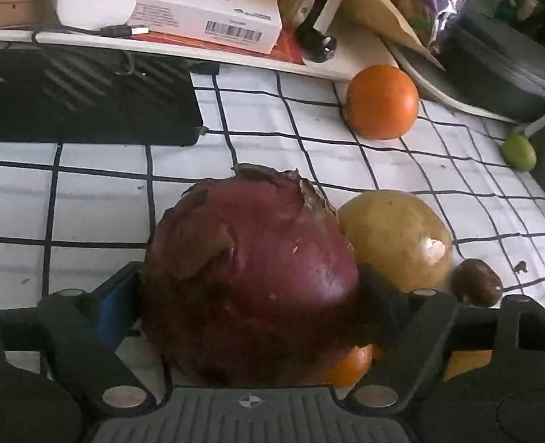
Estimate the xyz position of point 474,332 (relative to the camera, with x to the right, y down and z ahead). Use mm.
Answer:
(48, 27, 91)

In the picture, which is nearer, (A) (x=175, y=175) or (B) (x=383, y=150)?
(A) (x=175, y=175)

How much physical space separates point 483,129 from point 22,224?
15.24 inches

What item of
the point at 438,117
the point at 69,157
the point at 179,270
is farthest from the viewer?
the point at 438,117

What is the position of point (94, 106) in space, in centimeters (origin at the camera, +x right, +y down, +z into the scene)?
(-9.2, -5.9, 20.2)

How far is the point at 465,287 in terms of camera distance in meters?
0.219

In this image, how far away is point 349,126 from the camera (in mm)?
285

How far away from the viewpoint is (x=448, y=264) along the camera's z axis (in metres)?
0.186

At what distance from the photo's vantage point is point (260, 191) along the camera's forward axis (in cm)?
12.3

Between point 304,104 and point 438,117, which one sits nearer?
point 304,104

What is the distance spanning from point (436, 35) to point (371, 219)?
0.897 feet

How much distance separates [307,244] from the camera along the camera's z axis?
4.57 inches

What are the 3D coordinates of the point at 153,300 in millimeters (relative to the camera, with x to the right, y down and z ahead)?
(-35, 24, 122)

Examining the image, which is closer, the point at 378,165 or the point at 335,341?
the point at 335,341

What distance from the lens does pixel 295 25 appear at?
0.332m

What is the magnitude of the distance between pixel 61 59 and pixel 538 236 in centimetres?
36.5

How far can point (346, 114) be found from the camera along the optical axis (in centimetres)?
28.2

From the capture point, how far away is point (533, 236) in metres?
0.296

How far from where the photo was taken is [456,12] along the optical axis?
1.157 ft

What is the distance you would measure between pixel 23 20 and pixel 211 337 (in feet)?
0.722

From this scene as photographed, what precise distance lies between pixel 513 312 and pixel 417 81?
1.022 ft

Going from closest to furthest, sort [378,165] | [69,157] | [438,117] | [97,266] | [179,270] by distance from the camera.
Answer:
[179,270]
[97,266]
[69,157]
[378,165]
[438,117]

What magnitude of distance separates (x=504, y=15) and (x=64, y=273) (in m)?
0.592
